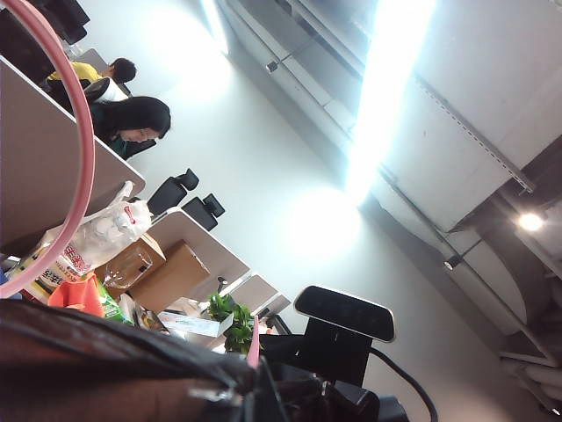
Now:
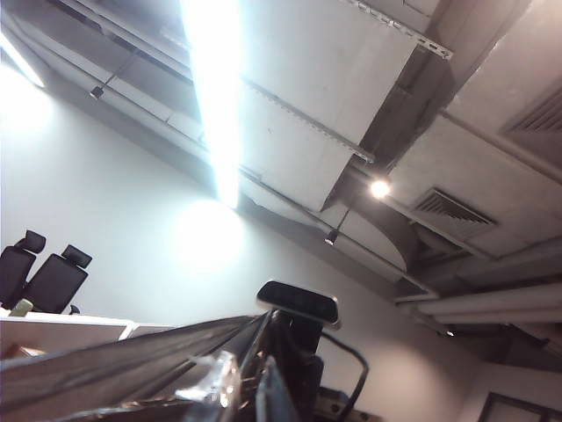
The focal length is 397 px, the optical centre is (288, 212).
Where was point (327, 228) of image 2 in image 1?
[451, 252]
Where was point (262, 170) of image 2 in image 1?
[402, 173]
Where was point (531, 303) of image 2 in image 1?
out of view
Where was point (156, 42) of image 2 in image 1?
[338, 31]
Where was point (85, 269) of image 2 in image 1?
[217, 218]
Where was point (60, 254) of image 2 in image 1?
[201, 199]
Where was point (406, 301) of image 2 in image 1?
[513, 359]
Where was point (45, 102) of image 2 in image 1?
[226, 69]
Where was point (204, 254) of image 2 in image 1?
[318, 238]
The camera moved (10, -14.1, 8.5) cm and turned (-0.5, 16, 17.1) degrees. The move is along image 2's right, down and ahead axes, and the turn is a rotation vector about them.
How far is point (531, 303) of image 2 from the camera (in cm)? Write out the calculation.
Same point in image 1: out of view, so can't triangulate
Estimated depth ≈ 312.4 cm
